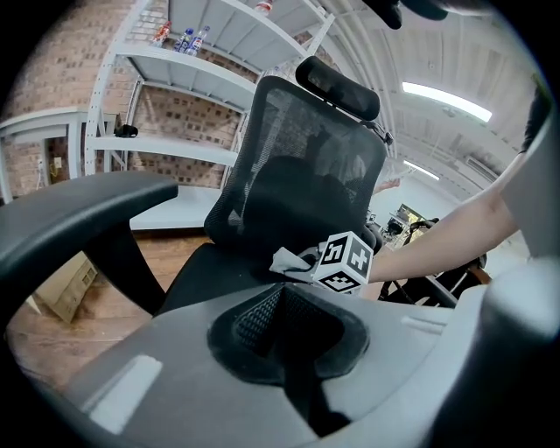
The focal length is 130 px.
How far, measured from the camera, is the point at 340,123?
0.371 metres

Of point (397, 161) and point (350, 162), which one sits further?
point (397, 161)

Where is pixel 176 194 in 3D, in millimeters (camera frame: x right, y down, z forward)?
(-134, -34, 143)

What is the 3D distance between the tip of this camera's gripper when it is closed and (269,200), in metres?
0.250

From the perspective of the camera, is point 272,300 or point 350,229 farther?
point 350,229

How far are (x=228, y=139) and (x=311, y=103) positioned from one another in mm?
1077

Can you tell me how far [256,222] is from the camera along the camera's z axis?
1.120ft

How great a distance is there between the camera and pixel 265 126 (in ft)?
1.014

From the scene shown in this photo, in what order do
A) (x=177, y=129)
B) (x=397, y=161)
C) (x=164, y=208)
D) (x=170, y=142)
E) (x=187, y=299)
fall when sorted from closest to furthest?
(x=187, y=299) < (x=170, y=142) < (x=164, y=208) < (x=177, y=129) < (x=397, y=161)

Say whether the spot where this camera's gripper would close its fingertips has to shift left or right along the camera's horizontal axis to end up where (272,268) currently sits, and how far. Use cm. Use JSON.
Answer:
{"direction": "left", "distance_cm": 2.7}

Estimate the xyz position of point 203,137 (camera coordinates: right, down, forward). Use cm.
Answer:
(-69.5, -75.3, 98.5)

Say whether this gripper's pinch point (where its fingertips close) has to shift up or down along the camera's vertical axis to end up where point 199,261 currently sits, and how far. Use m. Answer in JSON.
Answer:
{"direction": "down", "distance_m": 0.035}

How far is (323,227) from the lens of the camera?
0.380 metres

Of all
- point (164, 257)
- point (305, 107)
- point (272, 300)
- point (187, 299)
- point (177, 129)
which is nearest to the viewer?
point (272, 300)

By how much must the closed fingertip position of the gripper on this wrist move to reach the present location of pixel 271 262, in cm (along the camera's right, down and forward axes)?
(-3.3, 7.1, 26.7)

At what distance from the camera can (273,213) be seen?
1.128 feet

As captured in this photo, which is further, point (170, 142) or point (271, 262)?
point (170, 142)

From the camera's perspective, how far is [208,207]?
96.2cm

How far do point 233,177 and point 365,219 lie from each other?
427mm

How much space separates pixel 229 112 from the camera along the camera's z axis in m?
0.976

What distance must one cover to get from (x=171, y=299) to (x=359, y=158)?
0.602 m

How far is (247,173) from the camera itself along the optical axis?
307 millimetres

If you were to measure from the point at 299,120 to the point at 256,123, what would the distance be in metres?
0.130

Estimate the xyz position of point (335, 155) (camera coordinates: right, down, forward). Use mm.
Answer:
(173, -204, 369)

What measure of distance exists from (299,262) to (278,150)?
28.9 cm

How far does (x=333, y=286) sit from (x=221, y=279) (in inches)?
8.45

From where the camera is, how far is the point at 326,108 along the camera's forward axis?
1.183 feet
